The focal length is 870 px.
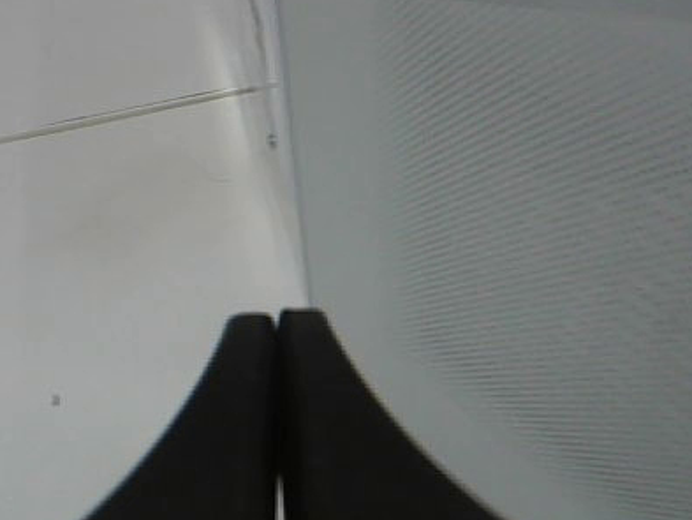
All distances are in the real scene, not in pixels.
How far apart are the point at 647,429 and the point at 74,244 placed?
13.09 inches

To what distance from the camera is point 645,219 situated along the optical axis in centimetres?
18.0

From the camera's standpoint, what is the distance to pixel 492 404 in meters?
0.26

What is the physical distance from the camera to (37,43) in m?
0.62

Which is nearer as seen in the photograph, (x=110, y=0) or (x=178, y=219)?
(x=178, y=219)

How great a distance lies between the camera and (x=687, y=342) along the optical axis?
19.1cm

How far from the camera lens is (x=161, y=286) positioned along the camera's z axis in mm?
434

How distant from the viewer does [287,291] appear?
1.387 ft

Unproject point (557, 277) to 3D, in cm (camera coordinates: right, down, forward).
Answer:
(5.0, 0.4, 21.2)

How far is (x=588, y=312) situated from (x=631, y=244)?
0.03 m

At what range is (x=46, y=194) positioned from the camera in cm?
49.6

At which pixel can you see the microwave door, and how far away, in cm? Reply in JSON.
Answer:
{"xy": [562, 240], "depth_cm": 20.3}

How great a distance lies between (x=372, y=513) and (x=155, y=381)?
1.073 feet

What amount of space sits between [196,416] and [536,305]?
0.15m

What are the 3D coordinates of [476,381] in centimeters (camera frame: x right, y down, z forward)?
(3.8, 3.6, 26.3)

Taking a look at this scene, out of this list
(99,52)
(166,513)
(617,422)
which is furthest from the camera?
(99,52)

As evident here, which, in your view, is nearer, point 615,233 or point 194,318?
point 615,233

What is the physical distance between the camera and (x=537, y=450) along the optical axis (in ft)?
0.85
